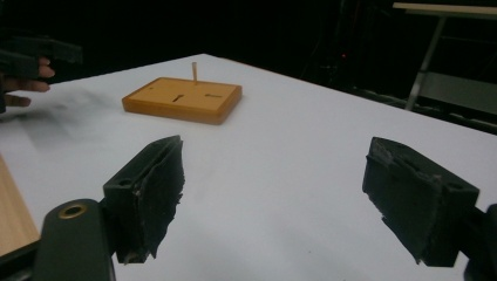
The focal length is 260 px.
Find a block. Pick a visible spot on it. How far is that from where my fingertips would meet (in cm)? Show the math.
Where the fingertips would meet: at (268, 155), depth ≈ 11.2 cm
Block: at (193, 101), depth ≈ 40.2 cm
Ahead = object depth - fingertip depth = 40.2 - 11.2 = 29.0 cm
Right of the fingertips ≈ -9.4 cm
Down from the fingertips ≈ -6.8 cm
Straight-line distance = √(ahead² + right² + down²) = √(29.0² + (-9.4)² + (-6.8)²) = 31.2 cm
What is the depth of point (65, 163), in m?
0.298
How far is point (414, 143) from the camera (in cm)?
35.1
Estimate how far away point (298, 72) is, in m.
1.694
